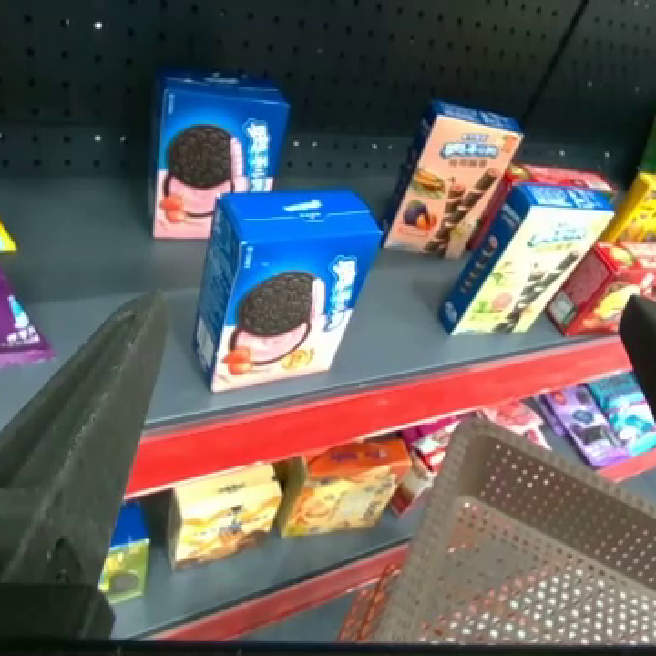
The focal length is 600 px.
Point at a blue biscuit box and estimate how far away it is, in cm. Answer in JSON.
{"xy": [292, 237], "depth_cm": 35.5}
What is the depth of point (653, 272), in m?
0.560
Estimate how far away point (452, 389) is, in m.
0.522
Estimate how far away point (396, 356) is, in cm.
50.8
